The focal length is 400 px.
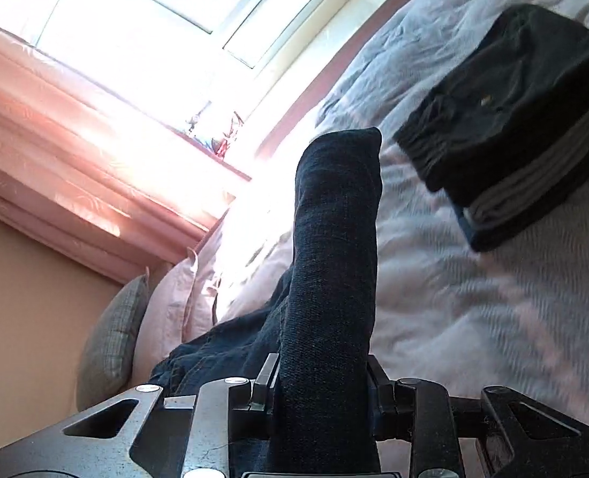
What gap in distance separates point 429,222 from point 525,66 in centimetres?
28.5

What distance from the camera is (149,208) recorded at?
83.14 inches

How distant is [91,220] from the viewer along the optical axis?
2114 mm

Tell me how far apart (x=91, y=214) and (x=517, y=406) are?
2374 millimetres

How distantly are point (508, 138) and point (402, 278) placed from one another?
0.280 m

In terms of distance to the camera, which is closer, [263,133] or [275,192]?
[275,192]

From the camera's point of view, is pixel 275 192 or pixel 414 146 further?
pixel 275 192

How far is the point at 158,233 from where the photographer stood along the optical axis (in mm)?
2216

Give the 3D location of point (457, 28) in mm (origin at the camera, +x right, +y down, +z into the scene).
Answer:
(362, -495, 771)

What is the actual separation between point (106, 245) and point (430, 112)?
2.209 m

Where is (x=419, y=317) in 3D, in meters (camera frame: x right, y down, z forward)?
(0.171, 0.107, 0.522)

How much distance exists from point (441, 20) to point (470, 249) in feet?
2.248

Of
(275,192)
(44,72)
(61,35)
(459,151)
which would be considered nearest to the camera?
(459,151)

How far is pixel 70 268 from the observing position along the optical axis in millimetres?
2160

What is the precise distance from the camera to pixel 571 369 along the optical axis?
11.82 inches

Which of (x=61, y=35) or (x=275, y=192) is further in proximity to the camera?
(x=61, y=35)

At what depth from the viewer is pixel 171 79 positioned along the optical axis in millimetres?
2443

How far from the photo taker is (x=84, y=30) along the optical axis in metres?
2.153

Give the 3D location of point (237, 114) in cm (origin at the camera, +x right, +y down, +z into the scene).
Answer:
(-39.5, -85.4, 261.5)

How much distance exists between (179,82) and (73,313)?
1602 millimetres

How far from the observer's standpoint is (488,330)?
0.415 meters

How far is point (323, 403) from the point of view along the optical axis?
0.331 ft

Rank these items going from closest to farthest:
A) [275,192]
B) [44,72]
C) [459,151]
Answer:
[459,151], [275,192], [44,72]
